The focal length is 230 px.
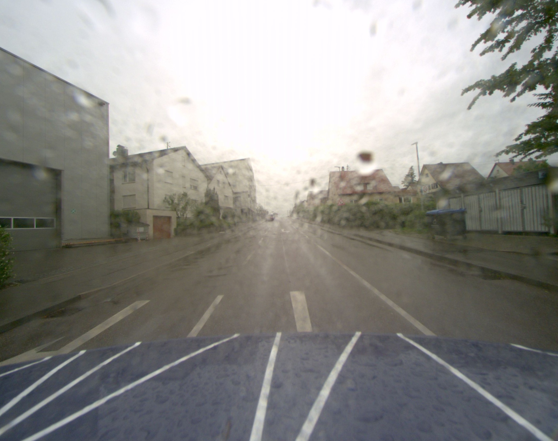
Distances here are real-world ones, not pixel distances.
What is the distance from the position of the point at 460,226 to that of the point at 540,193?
8.20 ft

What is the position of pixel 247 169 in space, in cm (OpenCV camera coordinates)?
(-803, -1292, 5884)

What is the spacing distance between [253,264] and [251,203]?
54.8 m

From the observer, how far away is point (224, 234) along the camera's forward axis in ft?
72.2

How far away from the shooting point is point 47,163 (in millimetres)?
14267

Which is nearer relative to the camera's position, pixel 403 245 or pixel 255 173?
pixel 403 245

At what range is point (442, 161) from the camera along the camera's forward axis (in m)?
46.6

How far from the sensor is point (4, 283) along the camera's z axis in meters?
5.35

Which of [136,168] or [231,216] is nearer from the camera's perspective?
[136,168]

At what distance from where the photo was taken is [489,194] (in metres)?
9.86

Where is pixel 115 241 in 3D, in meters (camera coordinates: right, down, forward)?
(-11.62, 1.48, 16.77)

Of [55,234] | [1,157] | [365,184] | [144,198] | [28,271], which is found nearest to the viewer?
[28,271]

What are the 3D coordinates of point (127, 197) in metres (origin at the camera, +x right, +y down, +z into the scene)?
(-16.46, -2.56, 25.43)

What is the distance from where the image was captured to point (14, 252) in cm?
550

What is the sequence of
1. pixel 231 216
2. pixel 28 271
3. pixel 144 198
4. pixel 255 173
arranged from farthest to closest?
pixel 255 173 → pixel 231 216 → pixel 144 198 → pixel 28 271

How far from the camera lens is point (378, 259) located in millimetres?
8041

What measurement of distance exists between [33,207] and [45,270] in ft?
30.3

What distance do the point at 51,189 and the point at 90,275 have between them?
39.6 feet

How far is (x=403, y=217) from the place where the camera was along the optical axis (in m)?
20.9

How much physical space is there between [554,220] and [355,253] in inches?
246

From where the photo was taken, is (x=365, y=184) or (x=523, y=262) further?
(x=365, y=184)

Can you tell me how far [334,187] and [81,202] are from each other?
3886 centimetres

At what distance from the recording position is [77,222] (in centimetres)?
1576
